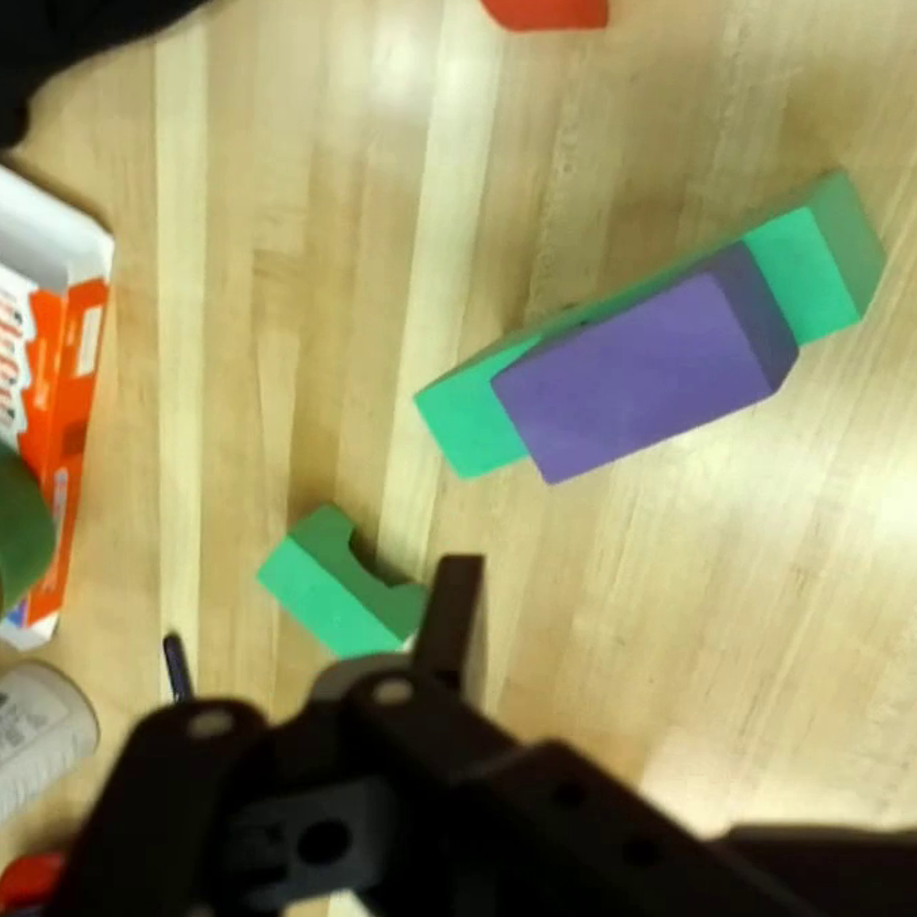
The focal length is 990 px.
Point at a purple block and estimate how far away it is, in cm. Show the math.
Position in the image: (653, 369)
Opposite edges: (523, 440), (777, 306)
Size in pixels = sqrt((777 - 523)^2 + (440 - 306)^2) = 287 px
Real size ≈ 8.1 cm
Distance from the camera = focal length * real size / size in pixels = 990 * 8.1 / 287 = 27.9 cm
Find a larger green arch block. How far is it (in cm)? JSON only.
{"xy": [816, 248], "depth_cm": 27.4}
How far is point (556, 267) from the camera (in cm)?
39.2
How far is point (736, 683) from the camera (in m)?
0.440
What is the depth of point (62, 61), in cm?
40.7
